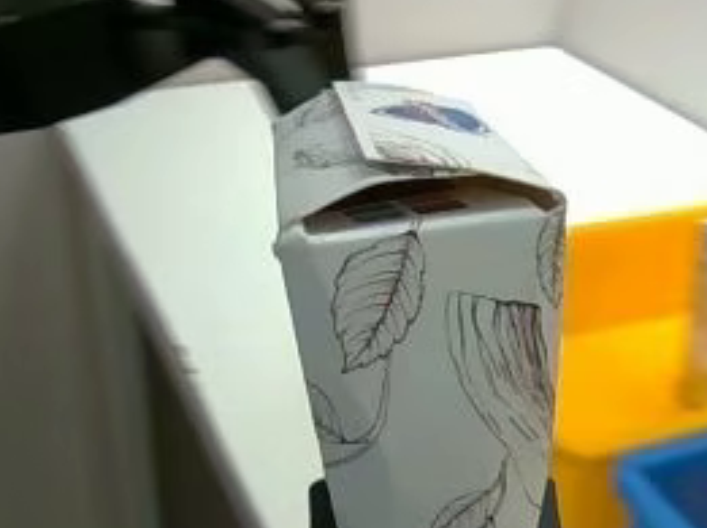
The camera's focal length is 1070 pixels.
distance camera to the surface at 112,125 - 0.914 m
deeper of the surface at 662,242 and the surface at 459,426 - The surface at 662,242
the surface at 320,74 depth (from camera) - 0.226 m
the surface at 372,315 depth - 0.129 m
viewer distance to the surface at 209,115 - 0.917 m
the surface at 613,372 distance from viewpoint - 0.585 m
d(the surface at 459,426, the surface at 209,115) - 0.805 m
